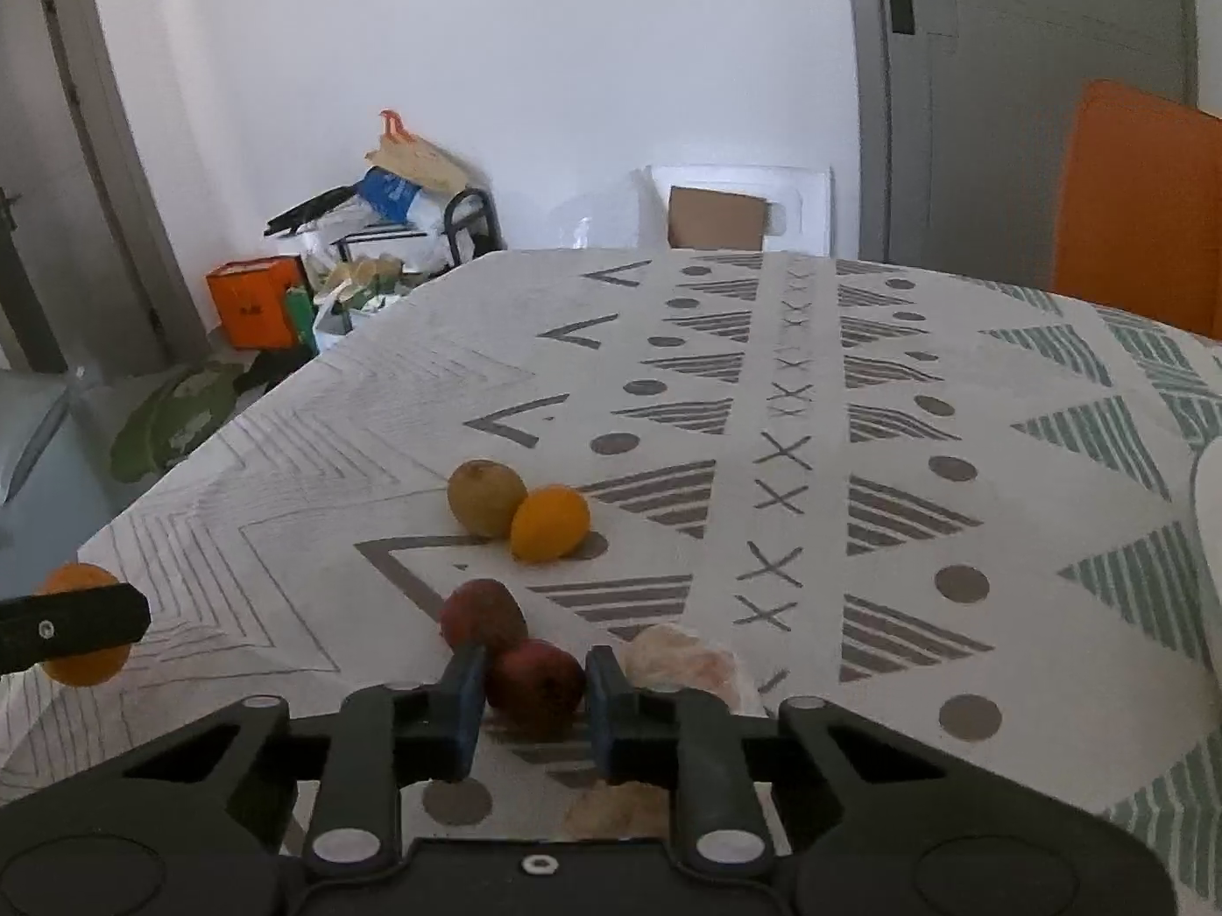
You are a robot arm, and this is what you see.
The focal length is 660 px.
1. Is the tan scrap near x=614, y=808 supposed to come closer to the camera or go farther from the camera to get to the small orange citrus near x=550, y=524?
[A] closer
[B] farther
B
2. To head to the brown kiwi near x=484, y=497, should the tan scrap near x=614, y=808 move down or up in the image?
[A] up
[B] down
A
3. Check this for me: is the small orange citrus near x=550, y=524 wider than 2 inches?
[A] Yes
[B] No
B
4. can you tell me if the small orange citrus near x=550, y=524 is down or up from the small dark red fruit near x=535, y=686 in the picture?
[A] down
[B] up
B
5. Quick one: is the brown kiwi near x=484, y=497 closer to the lens than the small dark red fruit near x=535, y=686, or farther?
[A] farther
[B] closer
A
